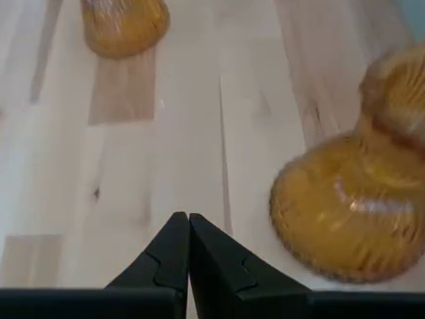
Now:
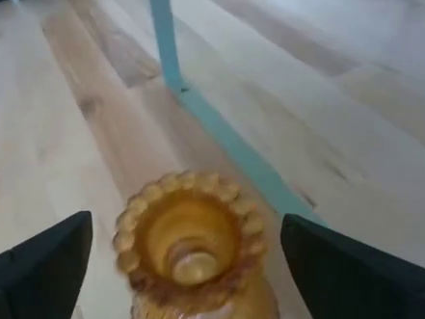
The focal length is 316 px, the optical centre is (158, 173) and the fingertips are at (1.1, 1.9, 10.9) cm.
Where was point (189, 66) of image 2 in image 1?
out of view
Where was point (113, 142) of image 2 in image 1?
[298, 26]
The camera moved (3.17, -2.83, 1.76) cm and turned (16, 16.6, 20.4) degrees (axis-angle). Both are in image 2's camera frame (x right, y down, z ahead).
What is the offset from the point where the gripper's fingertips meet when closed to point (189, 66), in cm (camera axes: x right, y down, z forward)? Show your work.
In image 1: out of view, so can't triangulate
Estimated depth ≈ 26.9 cm
Right of the camera = (x − centre x) × depth / focal length = (189 − 158) × 26.9 / 316 = 2.6 cm
Down from the camera = (y − centre y) × depth / focal length = (66 − 173) × 26.9 / 316 = -9.1 cm
Offset = (right, down, depth) − fingertips = (2.6, -9.1, 26.9) − (1.1, 1.9, 10.9) = (1.5, -11.0, 16.0) cm
Between the fingers? no
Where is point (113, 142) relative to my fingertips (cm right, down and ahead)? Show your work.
In image 1: (298, 26)
Lens distortion: small
Without the rotation = (298, 26) rotated by (-16, -16.6, -20.4) degrees = (156, 109)
Disparity in x = 156 − 113 = 43 px
Pixels from centre = 156 − 158 = -2 px
Depth = (focal length × move right − pixels from centre × move ahead) / disparity = (316 × 3.17 − (-2) × 1.76) / 43 = (1001.72 − (-3.52)) / 43 = 1005.24 / 43 = 23.4 cm
Right of the camera = (x − centre x) × depth / focal length = (113 − 158) × 23.4 / 316 = -3.3 cm
Down from the camera = (y − centre y) × depth / focal length = (142 − 173) × 23.4 / 316 = -2.3 cm
Offset = (right, down, depth) − fingertips = (-3.3, -2.3, 23.4) − (1.1, 1.9, 10.9) = (-4.4, -4.2, 12.5) cm
Between the fingers? no
